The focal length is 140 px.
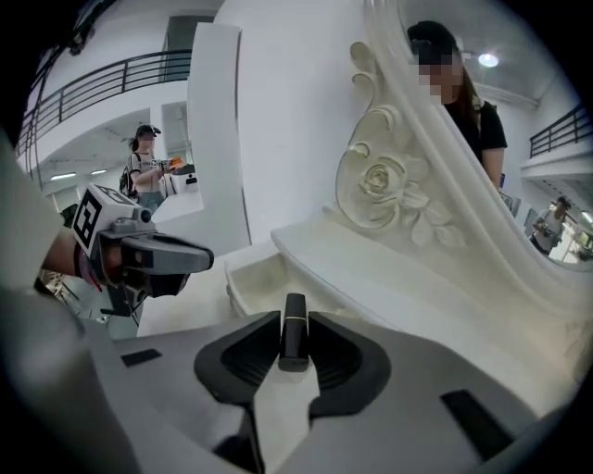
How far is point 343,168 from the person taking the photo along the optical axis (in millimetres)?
217

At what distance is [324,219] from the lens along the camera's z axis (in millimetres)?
291

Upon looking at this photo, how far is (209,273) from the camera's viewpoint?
10.95 inches

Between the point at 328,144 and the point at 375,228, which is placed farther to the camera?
the point at 328,144

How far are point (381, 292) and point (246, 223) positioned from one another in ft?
2.994

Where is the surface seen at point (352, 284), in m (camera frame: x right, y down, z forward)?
(0.060, 0.049, 0.141)

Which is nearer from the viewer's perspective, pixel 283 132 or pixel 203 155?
pixel 283 132

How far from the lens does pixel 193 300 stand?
215mm

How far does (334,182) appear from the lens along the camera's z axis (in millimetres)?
295

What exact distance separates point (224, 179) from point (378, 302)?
871 millimetres

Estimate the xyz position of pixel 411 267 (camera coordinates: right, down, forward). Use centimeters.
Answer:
(16.4, 3.9, 16.5)

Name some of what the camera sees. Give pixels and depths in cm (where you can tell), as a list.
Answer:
- small open drawer [260,277]: 22.7 cm
- lipstick [295,334]

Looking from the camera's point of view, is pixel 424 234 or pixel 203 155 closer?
pixel 424 234

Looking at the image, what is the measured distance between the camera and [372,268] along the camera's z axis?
0.164m

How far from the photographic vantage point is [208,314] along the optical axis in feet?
0.643

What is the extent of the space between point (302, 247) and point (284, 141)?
1.205 ft

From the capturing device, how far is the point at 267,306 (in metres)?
0.203

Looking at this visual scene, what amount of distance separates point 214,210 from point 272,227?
41.1 cm
